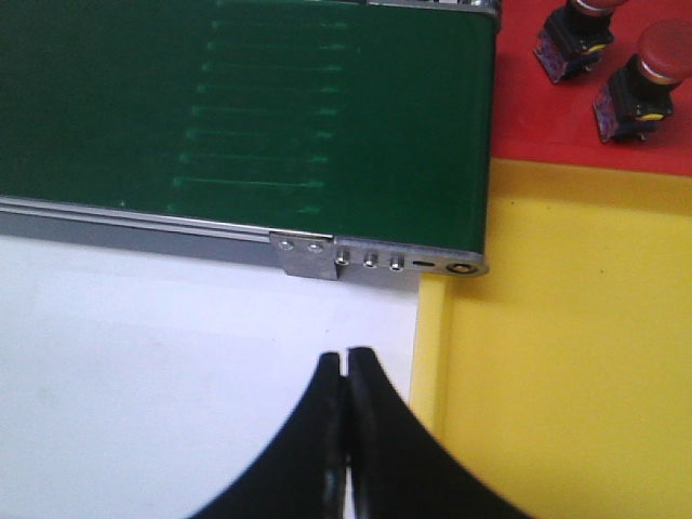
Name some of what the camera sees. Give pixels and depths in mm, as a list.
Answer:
- bare yellow tray (562, 357): 312 mm

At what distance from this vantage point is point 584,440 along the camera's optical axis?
29.7 centimetres

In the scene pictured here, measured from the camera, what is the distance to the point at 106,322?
13.10 inches

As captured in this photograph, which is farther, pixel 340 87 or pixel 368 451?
pixel 340 87

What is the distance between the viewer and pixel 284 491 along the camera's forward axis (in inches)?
2.61

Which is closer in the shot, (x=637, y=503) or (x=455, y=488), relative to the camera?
(x=455, y=488)

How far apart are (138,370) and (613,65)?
0.378m

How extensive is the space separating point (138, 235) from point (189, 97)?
102 millimetres

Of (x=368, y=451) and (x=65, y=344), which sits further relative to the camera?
(x=65, y=344)

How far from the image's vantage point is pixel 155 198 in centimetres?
28.2

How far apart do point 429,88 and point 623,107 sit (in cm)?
12.6

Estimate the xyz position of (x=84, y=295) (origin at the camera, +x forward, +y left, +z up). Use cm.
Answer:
(33.9, 16.3, -3.1)

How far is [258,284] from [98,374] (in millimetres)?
108

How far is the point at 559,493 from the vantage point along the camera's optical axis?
0.947ft

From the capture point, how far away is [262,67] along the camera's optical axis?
1.008ft

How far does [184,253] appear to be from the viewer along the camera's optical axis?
0.347 m

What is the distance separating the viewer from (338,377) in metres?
0.100

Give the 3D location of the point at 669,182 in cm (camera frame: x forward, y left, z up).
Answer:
(32.0, -19.5, 3.9)
